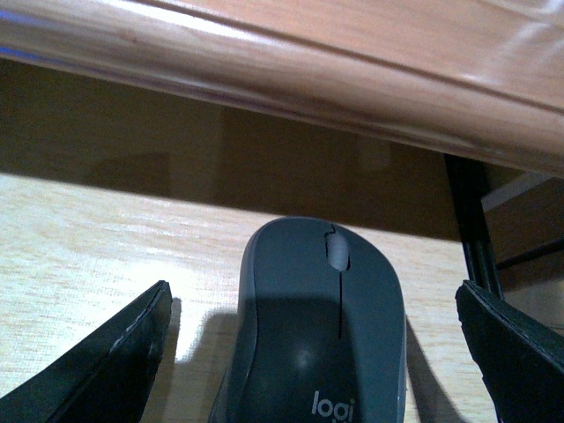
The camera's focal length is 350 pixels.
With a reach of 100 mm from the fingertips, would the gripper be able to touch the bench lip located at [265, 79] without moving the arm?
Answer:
yes
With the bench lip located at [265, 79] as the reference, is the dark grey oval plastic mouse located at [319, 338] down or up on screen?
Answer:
down
